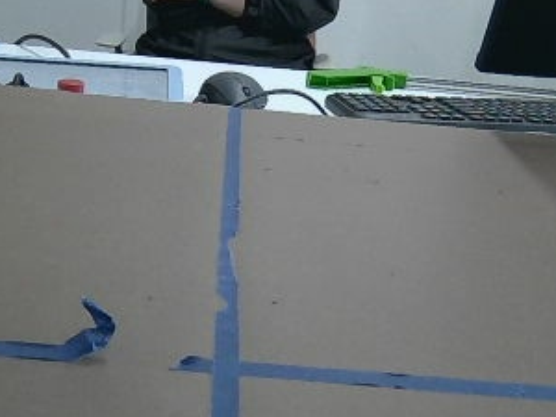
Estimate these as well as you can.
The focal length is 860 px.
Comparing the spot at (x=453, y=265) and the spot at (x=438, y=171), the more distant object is the spot at (x=438, y=171).
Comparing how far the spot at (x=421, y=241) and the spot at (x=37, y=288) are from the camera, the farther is the spot at (x=421, y=241).
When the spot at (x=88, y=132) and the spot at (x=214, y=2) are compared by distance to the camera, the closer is the spot at (x=88, y=132).
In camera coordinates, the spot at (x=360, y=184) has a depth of five hundred forty-nine millimetres.
